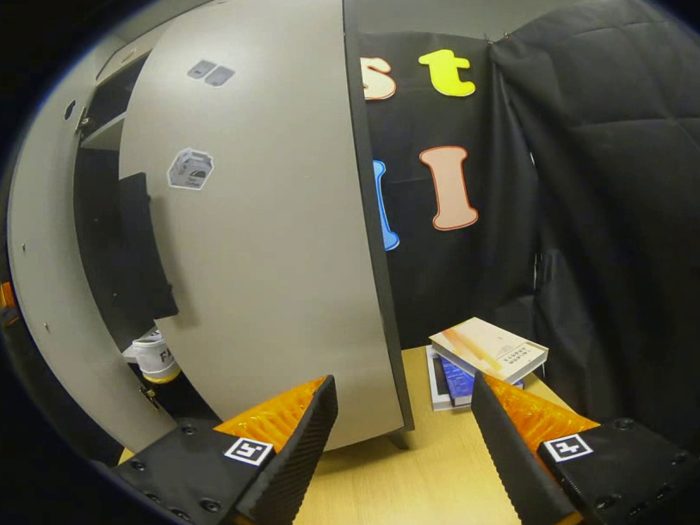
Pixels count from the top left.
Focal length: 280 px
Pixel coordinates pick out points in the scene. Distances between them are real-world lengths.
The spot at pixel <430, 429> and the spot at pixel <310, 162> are 56.8 cm apart.
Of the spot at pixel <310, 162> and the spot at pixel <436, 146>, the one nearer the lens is the spot at pixel <310, 162>.
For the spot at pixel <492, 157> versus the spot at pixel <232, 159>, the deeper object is the spot at pixel <492, 157>.
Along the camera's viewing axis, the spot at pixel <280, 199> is 24.5 cm out.
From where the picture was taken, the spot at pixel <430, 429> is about 44.7 cm away.
